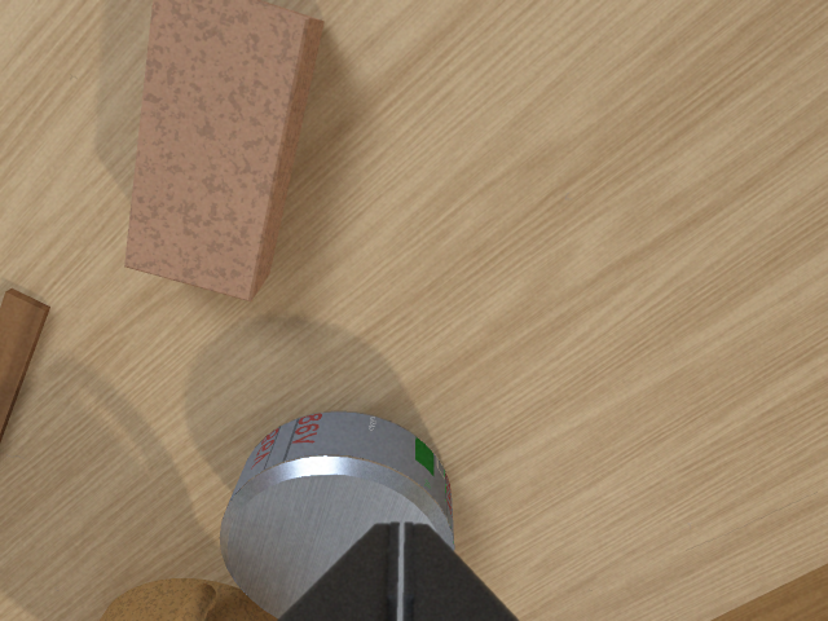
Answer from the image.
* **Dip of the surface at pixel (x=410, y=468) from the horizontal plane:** 90°
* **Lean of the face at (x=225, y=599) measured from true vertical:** 1°
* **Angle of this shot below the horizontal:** 66°
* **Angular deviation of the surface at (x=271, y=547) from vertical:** 90°
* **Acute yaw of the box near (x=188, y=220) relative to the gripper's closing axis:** 74°
